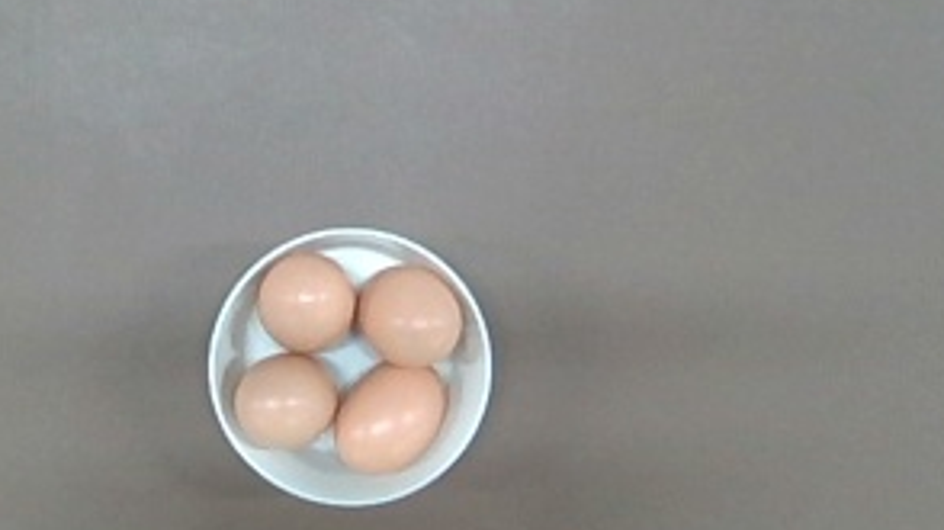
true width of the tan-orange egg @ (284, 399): 44 mm
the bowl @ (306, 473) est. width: 122 mm
